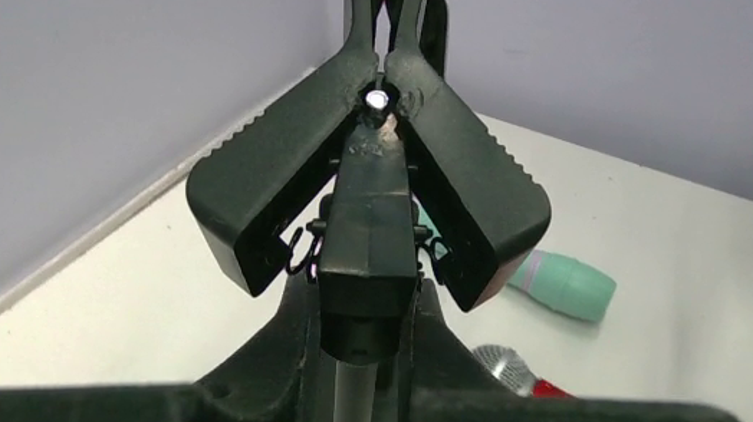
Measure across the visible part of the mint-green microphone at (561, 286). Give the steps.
True size: about 4.5 cm
Endpoints: (550, 309), (575, 259)
Size in pixels = sqrt((575 - 550)^2 + (309 - 259)^2) = 56 px
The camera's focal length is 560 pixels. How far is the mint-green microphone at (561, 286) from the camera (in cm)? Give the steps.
Depth = focal length * true size / size in pixels = 560 * 4.5 / 56 = 45.0 cm
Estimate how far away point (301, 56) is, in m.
0.737
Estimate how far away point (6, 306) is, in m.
0.430
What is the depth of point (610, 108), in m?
0.665
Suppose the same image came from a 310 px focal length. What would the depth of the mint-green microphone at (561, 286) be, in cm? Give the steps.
Depth = focal length * true size / size in pixels = 310 * 4.5 / 56 = 24.9 cm
